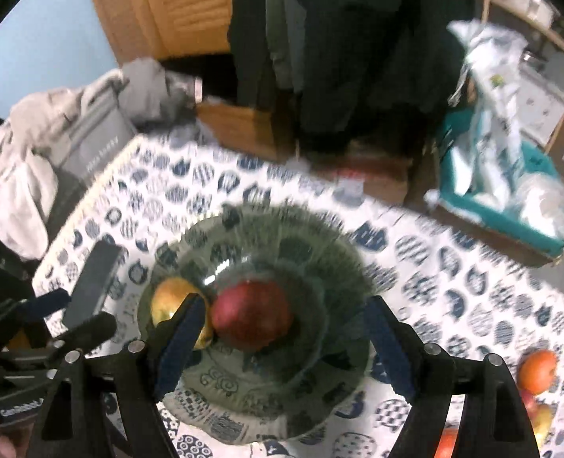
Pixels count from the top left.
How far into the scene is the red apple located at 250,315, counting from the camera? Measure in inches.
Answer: 7.6
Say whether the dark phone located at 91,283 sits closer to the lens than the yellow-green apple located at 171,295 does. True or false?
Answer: False
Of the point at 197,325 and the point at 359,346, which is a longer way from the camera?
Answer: point at 359,346
